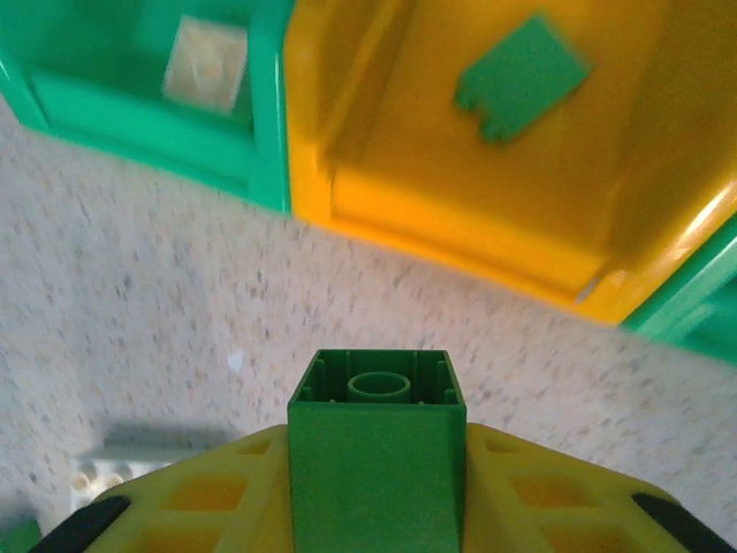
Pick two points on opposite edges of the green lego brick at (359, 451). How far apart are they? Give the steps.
Physical size ≈ 3.0 cm
Edges: (289, 451), (464, 451)
Apparent size = 464 − 289 = 175 px
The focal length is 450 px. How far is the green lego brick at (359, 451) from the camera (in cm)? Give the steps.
Depth = focal length × physical size ÷ apparent size = 450 × 3.0 ÷ 175 = 7.7 cm
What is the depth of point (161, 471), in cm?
7.0
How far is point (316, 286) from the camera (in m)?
0.197
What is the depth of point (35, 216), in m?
0.215
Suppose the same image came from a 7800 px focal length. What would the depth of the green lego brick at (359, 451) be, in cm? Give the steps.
Depth = focal length × physical size ÷ apparent size = 7800 × 3.0 ÷ 175 = 133.7 cm
